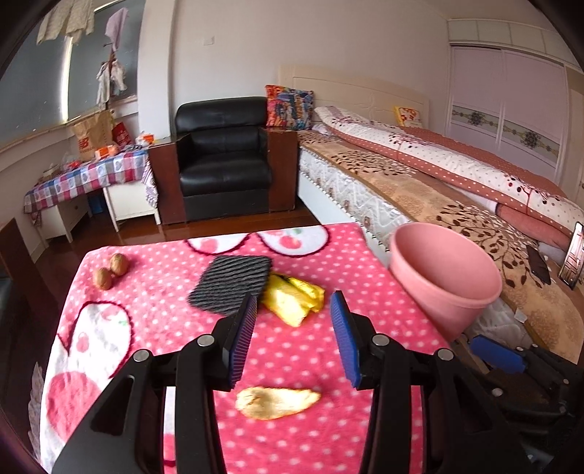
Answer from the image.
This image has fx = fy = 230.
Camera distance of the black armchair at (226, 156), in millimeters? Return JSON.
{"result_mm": 1383}

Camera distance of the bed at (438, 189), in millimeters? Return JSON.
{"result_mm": 619}

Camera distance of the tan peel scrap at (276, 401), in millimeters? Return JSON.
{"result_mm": 163}

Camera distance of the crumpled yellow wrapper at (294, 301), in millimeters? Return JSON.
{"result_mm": 240}

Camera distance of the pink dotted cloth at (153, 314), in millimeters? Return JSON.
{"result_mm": 234}

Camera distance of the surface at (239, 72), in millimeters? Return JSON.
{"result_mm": 1447}

